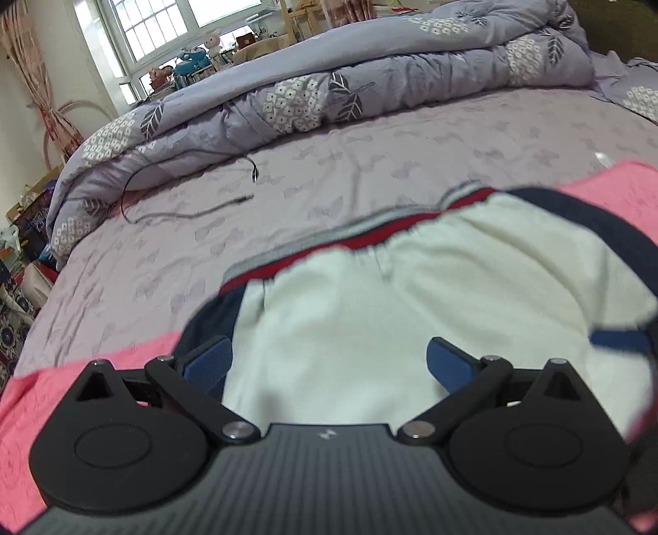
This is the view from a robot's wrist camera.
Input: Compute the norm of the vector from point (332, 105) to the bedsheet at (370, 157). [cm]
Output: 20.2 cm
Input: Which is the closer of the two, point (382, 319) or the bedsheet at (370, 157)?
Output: point (382, 319)
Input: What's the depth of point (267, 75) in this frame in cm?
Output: 57.4 cm
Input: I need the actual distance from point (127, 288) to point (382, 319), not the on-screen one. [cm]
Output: 40.9 cm
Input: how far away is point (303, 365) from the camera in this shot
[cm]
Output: 18.5 cm
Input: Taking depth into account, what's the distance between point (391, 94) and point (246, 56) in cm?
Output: 99.7 cm
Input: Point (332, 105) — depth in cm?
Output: 60.0 cm
